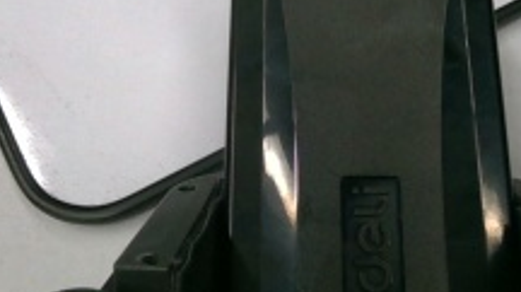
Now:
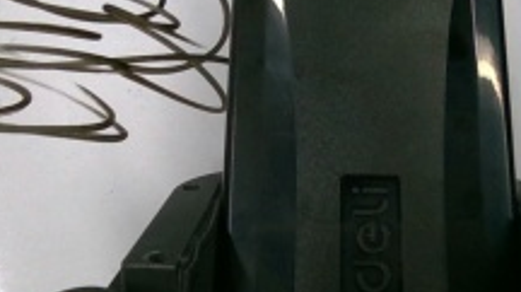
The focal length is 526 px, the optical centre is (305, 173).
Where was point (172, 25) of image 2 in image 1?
out of view
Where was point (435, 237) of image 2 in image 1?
moved
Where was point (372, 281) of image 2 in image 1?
moved
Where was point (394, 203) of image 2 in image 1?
moved
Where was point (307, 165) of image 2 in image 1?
moved
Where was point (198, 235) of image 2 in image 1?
on the gripper
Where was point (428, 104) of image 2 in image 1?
moved
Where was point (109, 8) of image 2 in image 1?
out of view
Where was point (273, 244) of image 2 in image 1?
moved
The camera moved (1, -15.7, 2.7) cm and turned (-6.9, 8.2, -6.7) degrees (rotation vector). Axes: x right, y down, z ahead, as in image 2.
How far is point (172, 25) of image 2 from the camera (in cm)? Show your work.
Match in image 1: out of view, so can't triangulate
Estimated depth ≈ 12.0 cm
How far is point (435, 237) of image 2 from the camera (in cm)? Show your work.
Match in image 1: it moved, so can't triangulate
Estimated depth ≈ 7.6 cm
